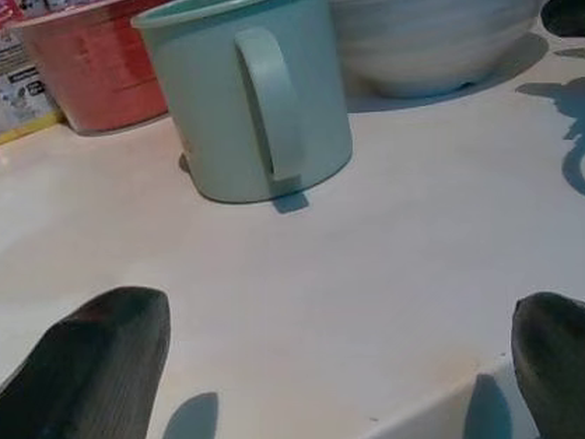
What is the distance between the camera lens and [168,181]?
0.997 ft

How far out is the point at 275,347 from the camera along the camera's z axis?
0.531 ft

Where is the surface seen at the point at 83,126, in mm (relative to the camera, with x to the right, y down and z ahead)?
(-155, -68, 428)

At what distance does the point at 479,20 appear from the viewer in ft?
0.857

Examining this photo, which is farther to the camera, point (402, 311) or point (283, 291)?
point (283, 291)

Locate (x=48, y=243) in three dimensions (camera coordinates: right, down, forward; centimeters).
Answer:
(-11.5, 1.2, 26.7)

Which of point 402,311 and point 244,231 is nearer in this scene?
point 402,311

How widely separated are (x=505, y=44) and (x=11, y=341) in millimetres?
256

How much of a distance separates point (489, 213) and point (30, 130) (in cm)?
41.1

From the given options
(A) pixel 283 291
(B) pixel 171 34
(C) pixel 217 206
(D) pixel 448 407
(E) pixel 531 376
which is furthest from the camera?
(C) pixel 217 206

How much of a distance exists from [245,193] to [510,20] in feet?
0.475

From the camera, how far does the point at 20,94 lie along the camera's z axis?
473mm

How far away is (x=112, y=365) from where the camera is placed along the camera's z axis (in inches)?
2.93

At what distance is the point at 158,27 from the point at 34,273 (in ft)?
0.379

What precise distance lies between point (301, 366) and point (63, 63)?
0.324 metres

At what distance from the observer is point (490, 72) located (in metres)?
0.320

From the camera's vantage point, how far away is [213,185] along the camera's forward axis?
254mm

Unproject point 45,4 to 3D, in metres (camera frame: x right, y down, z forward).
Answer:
(-0.201, -0.174, 0.477)

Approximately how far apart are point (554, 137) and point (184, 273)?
6.38 inches

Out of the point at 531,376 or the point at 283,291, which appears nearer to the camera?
the point at 531,376

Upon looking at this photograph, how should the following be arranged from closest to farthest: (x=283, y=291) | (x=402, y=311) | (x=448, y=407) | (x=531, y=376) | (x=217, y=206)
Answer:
1. (x=531, y=376)
2. (x=448, y=407)
3. (x=402, y=311)
4. (x=283, y=291)
5. (x=217, y=206)

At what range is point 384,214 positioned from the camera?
216 mm

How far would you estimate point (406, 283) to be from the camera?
0.175m
